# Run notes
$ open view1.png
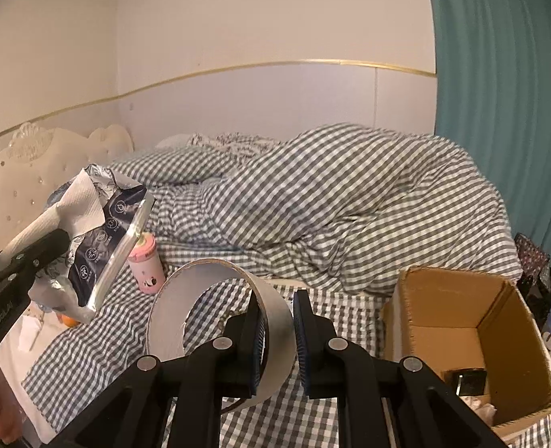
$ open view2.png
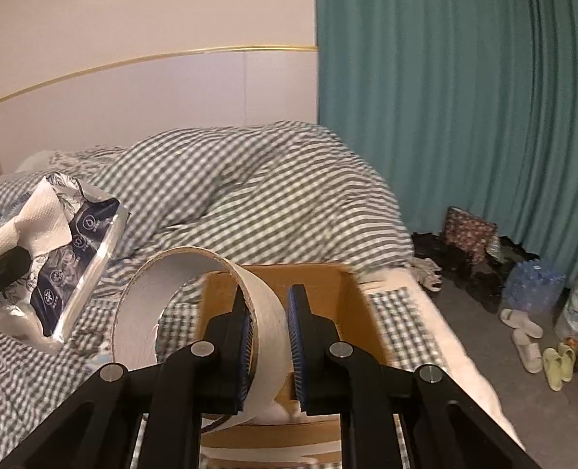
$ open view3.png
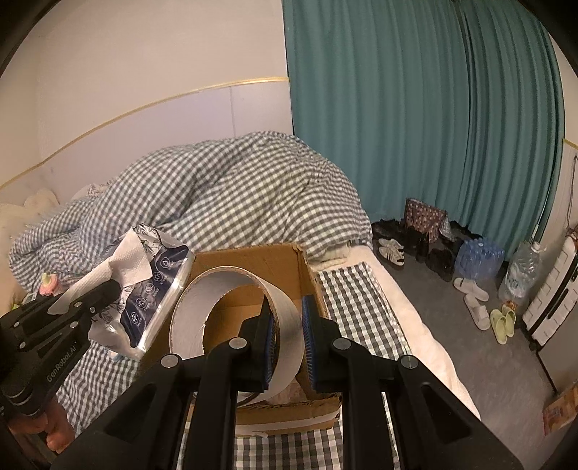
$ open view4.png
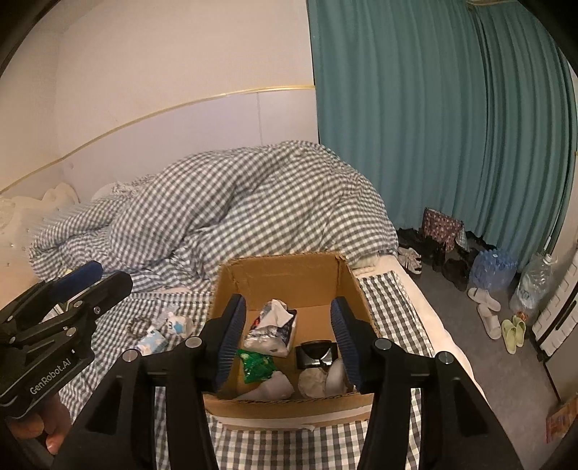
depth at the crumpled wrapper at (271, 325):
371 mm
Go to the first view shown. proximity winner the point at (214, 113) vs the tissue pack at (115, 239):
the tissue pack at (115, 239)
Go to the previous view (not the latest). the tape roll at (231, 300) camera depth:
431 mm
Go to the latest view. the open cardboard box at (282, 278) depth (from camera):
432 mm
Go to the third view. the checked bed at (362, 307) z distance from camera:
408 mm
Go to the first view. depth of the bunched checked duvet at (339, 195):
461 mm
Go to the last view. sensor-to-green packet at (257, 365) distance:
343 mm
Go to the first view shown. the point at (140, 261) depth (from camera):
495 mm
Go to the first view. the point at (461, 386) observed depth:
239 mm
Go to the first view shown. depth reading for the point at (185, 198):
593 mm
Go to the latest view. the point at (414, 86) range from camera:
1068 mm
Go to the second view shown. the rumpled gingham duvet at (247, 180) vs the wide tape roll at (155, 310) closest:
the wide tape roll
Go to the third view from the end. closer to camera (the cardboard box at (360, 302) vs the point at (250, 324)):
the point at (250, 324)
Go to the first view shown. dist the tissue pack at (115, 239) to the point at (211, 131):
1363 mm
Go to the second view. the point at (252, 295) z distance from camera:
107 mm
